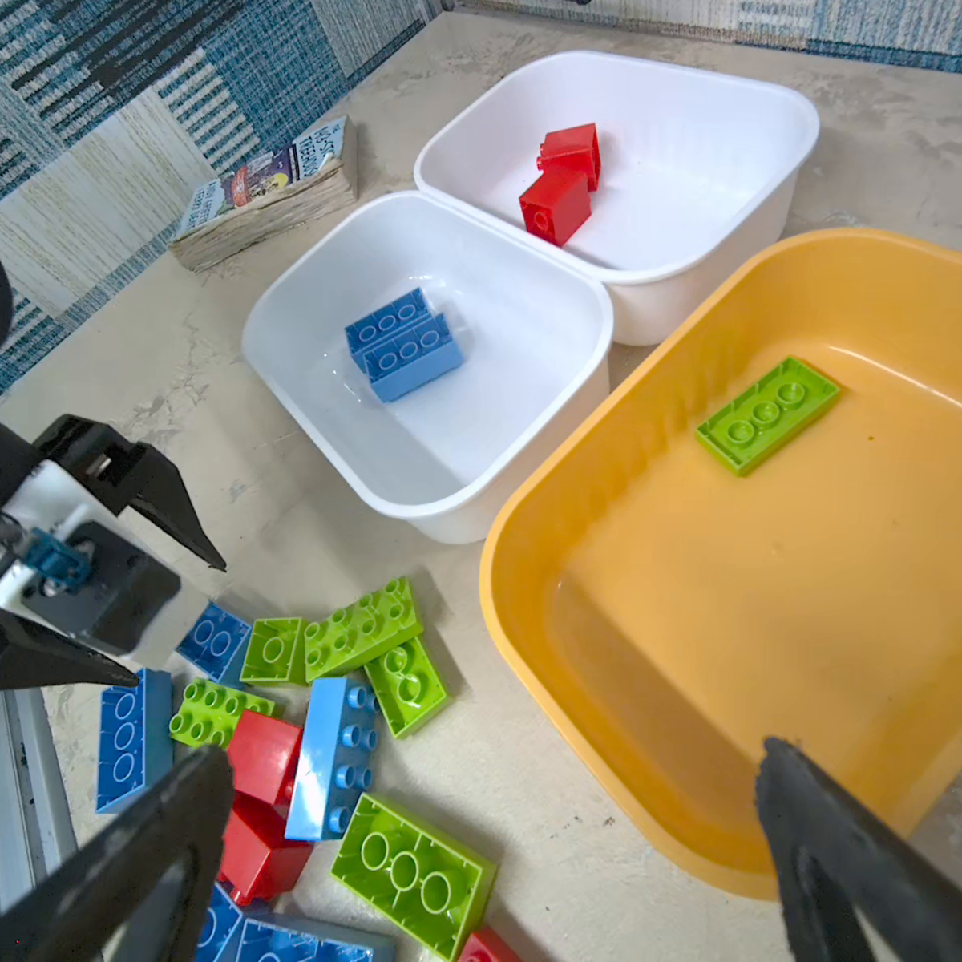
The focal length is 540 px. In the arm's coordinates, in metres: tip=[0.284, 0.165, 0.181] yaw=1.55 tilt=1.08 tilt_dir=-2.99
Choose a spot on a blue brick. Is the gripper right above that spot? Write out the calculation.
Blue brick: at (334, 776)
Going straight down, the gripper lands at: (607, 825)
Gap right in the image: about -0.116 m
Gap up in the image: about 0.019 m
Image right, in the arm's axes = (cos(yaw), sin(yaw)) = (cos(1.55), sin(1.55)) = (0.021, 1.000)
Image up, in the arm's axes = (-sin(yaw), cos(yaw)) = (-1.000, 0.021)
Move = gap right * image right + gap up * image up = -0.116 * (0.021, 1.000) + 0.019 * (-1.000, 0.021) = (-0.021, -0.116) m
Goal = tip + move = (0.284, 0.165) + (-0.021, -0.116) = (0.263, 0.049) m
Distance to move = sqrt((-0.021)^2 + (-0.116)^2) = 0.118 m
Lined up (within 0.02 m)? 0.118 >= 0.02, so no
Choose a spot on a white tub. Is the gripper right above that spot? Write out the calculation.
White tub: at (708, 142)
Going straight down, the gripper lands at: (607, 825)
Gap right in the image: about 0.117 m
Gap up in the image: about 0.363 m
Image right, in the arm's axes = (cos(yaw), sin(yaw)) = (cos(1.55), sin(1.55)) = (0.021, 1.000)
Image up, in the arm's axes = (-sin(yaw), cos(yaw)) = (-1.000, 0.021)
Move = gap right * image right + gap up * image up = 0.117 * (0.021, 1.000) + 0.363 * (-1.000, 0.021) = (-0.361, 0.125) m
Goal = tip + move = (0.284, 0.165) + (-0.361, 0.125) = (-0.077, 0.290) m
Distance to move = sqrt((-0.361)^2 + 0.125^2) = 0.382 m
Lined up (within 0.02 m)? 0.382 >= 0.02, so no
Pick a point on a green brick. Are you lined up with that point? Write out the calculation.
Green brick: at (767, 415)
Going straight down, the gripper lands at: (607, 825)
Gap right in the image: about 0.105 m
Gap up in the image: about 0.165 m
Image right, in the arm's axes = (cos(yaw), sin(yaw)) = (cos(1.55), sin(1.55)) = (0.021, 1.000)
Image up, in the arm's axes = (-sin(yaw), cos(yaw)) = (-1.000, 0.021)
Move = gap right * image right + gap up * image up = 0.105 * (0.021, 1.000) + 0.165 * (-1.000, 0.021) = (-0.163, 0.108) m
Goal = tip + move = (0.284, 0.165) + (-0.163, 0.108) = (0.121, 0.273) m
Distance to move = sqrt((-0.163)^2 + 0.108^2) = 0.196 m
Lined up (within 0.02 m)? 0.196 >= 0.02, so no
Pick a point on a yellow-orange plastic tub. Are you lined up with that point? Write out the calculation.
Yellow-orange plastic tub: at (842, 603)
Going straight down, the gripper lands at: (607, 825)
Gap right in the image: about 0.111 m
Gap up in the image: about 0.074 m
Image right, in the arm's axes = (cos(yaw), sin(yaw)) = (cos(1.55), sin(1.55)) = (0.021, 1.000)
Image up, in the arm's axes = (-sin(yaw), cos(yaw)) = (-1.000, 0.021)
Move = gap right * image right + gap up * image up = 0.111 * (0.021, 1.000) + 0.074 * (-1.000, 0.021) = (-0.072, 0.113) m
Goal = tip + move = (0.284, 0.165) + (-0.072, 0.113) = (0.212, 0.278) m
Distance to move = sqrt((-0.072)^2 + 0.113^2) = 0.134 m
Lined up (within 0.02 m)? 0.134 >= 0.02, so no
